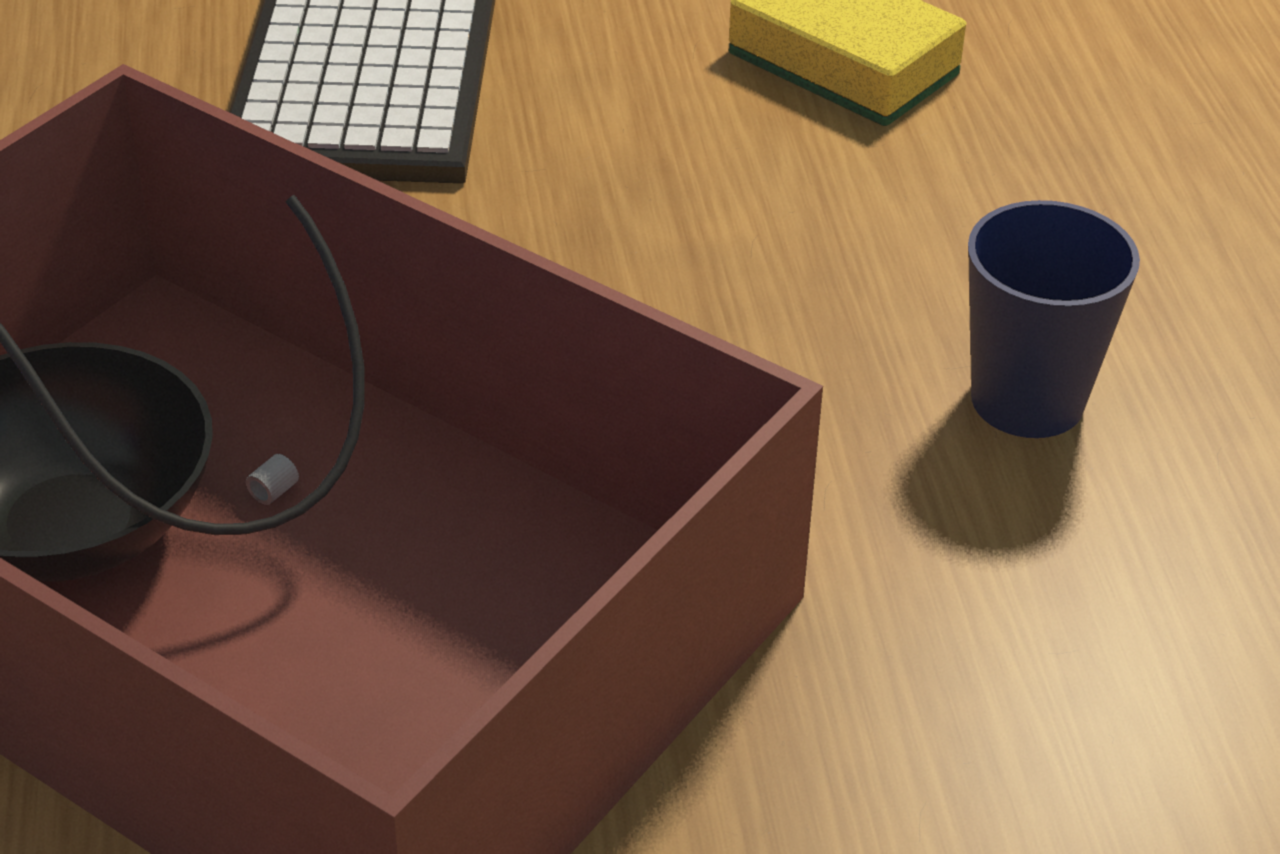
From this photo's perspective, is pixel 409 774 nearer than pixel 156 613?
Yes

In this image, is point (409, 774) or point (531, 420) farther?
point (531, 420)

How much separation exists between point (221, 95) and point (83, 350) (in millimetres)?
277

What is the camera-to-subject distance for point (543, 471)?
1014mm

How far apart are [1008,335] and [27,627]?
0.440m

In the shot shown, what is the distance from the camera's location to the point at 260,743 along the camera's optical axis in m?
0.752

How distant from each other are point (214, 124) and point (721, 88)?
335mm

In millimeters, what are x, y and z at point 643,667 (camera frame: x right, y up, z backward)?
(1, -90, -847)

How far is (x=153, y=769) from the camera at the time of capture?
815 millimetres

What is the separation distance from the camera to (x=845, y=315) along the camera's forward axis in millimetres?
1104

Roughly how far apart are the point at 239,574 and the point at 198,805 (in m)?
0.172

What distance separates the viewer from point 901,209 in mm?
1169

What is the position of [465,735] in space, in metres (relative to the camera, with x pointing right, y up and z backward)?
(-0.058, -0.102, -0.750)

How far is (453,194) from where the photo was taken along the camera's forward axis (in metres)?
1.172

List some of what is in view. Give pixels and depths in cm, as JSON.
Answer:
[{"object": "sponge", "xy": [852, 49], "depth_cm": 121.6}, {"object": "cap", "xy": [272, 479], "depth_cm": 98.9}]

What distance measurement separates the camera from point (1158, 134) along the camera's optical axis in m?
1.222

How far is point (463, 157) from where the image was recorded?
1174mm

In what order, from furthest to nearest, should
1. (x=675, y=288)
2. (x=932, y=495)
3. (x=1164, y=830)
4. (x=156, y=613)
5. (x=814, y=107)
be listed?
(x=814, y=107) → (x=675, y=288) → (x=932, y=495) → (x=156, y=613) → (x=1164, y=830)
